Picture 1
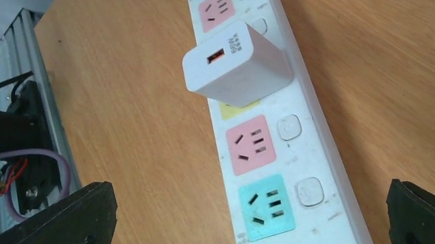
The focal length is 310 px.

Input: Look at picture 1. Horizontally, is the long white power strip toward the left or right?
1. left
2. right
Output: 2
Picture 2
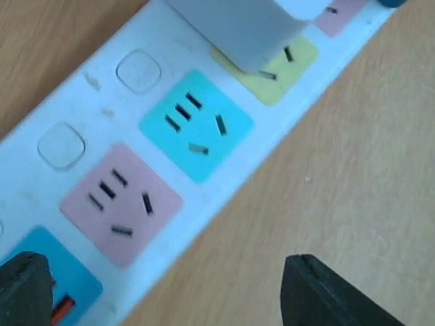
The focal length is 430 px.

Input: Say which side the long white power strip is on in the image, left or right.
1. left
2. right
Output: 1
